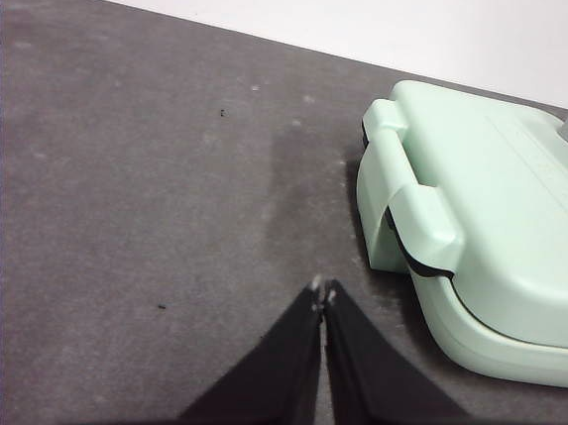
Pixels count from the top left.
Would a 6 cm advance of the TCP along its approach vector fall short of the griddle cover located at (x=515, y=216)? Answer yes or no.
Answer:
Yes.
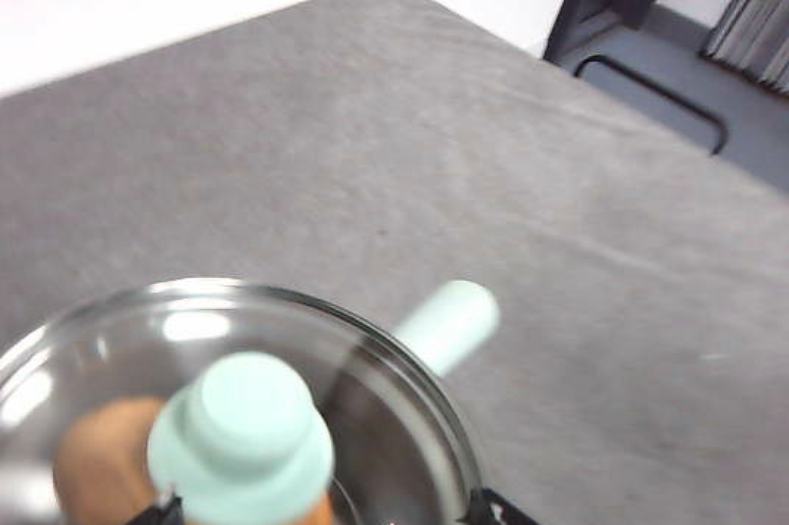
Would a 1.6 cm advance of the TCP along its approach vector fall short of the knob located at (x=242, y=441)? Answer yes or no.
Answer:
Yes.
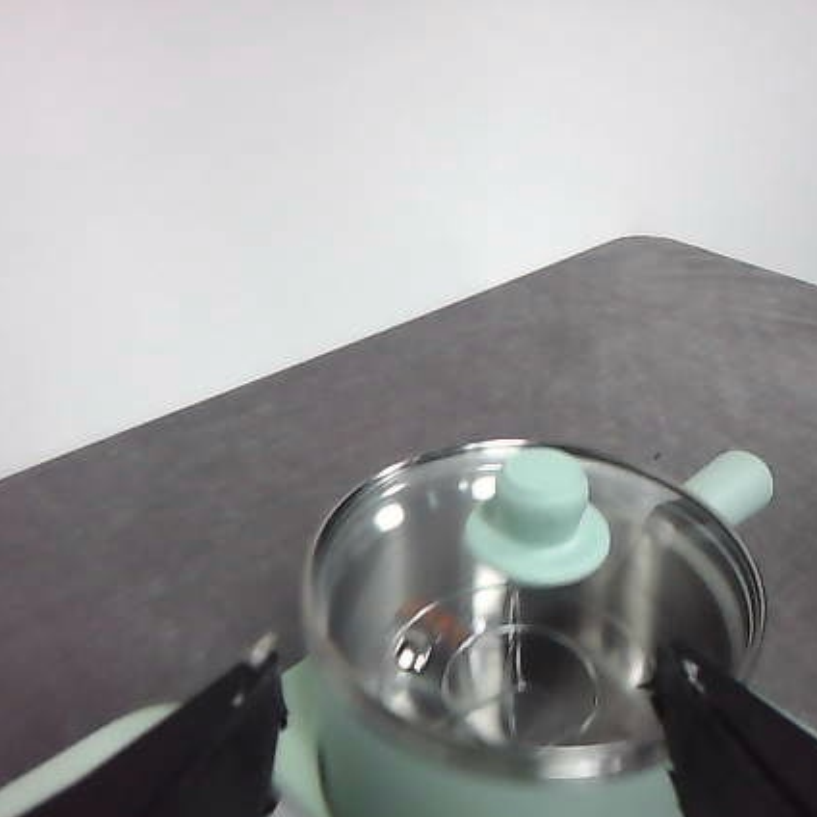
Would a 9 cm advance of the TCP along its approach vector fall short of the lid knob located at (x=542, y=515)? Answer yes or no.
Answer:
Yes.
